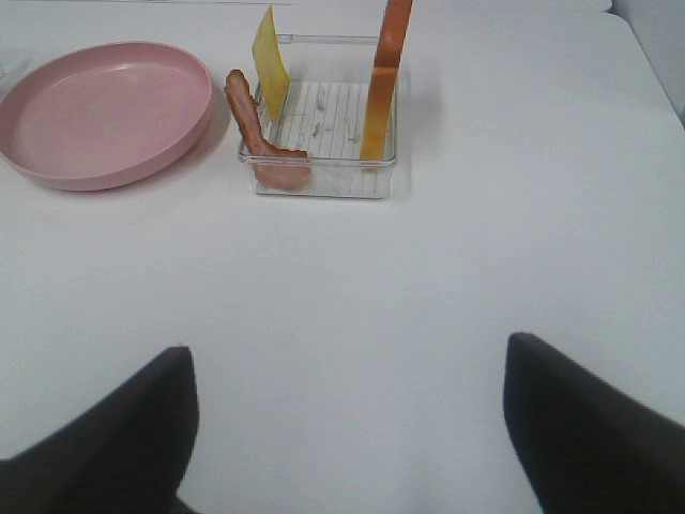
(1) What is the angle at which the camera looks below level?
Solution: About 53 degrees.
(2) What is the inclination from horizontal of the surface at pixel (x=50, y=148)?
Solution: About 2 degrees.
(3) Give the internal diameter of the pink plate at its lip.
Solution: About 194mm.
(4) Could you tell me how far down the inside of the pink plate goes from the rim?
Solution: About 24mm.
